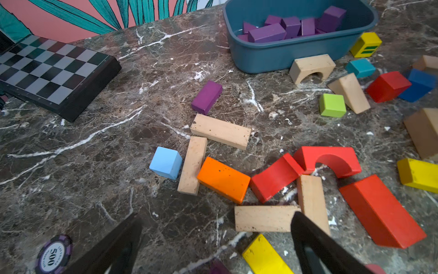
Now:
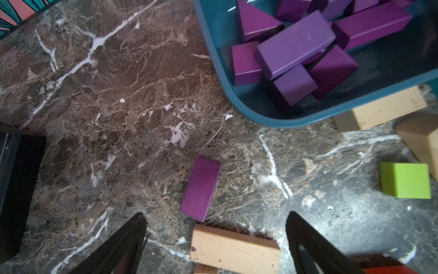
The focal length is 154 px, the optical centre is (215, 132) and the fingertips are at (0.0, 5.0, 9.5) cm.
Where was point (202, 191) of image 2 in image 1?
[207, 95]
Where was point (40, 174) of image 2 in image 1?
[109, 84]
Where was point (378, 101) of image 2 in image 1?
[309, 58]
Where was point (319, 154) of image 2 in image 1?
[282, 92]
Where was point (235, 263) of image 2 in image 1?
[220, 132]
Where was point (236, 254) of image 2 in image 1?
[221, 127]
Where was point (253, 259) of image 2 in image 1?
[232, 131]
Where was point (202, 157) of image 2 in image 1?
[211, 81]
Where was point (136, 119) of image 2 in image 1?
[177, 67]
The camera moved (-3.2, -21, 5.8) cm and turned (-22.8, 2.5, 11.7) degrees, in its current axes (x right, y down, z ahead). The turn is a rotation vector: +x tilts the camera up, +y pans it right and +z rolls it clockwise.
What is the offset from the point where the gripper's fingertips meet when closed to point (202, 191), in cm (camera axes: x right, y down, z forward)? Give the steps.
In image 1: (207, 95)
Lens distortion: small
With the camera's turn undone = (207, 95) rotated by (22.8, -2.5, -11.7) degrees = (182, 23)
Parallax in y = 23 − 191 = -168 px
Pixels from centre = 23 − 132 = -109 px
Depth = (focal length × move down − pixels from centre × move ahead) ÷ parallax = (154 × (-21) − (-109) × 5.8) ÷ (-168) = (-3234 − (-632.2)) ÷ (-168) = -2601.8 ÷ (-168) = 15.5 cm
Right of the camera ≈ -1.3 cm
Down from the camera ≈ 5.6 cm
Offset = (right, down, depth) − fingertips = (-1.3, 5.6, 15.5) − (0.0, 5.0, 9.5) = (-1.3, 0.6, 6.0) cm
Between the fingers? no
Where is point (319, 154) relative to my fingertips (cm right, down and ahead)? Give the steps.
In image 1: (282, 92)
Lens distortion: small
With the camera's turn undone = (282, 92) rotated by (22.8, -2.5, -11.7) degrees = (270, 0)
Parallax in y = 0 − 154 = -154 px
Pixels from centre = 0 − 132 = -132 px
Depth = (focal length × move down − pixels from centre × move ahead) ÷ parallax = (154 × (-21) − (-132) × 5.8) ÷ (-154) = (-3234 − (-765.6)) ÷ (-154) = -2468.4 ÷ (-154) = 16.0 cm
Right of the camera ≈ 10.9 cm
Down from the camera ≈ 2.1 cm
Offset = (right, down, depth) − fingertips = (10.9, 2.1, 16.0) − (0.0, 5.0, 9.5) = (10.9, -2.9, 6.5) cm
Between the fingers? no
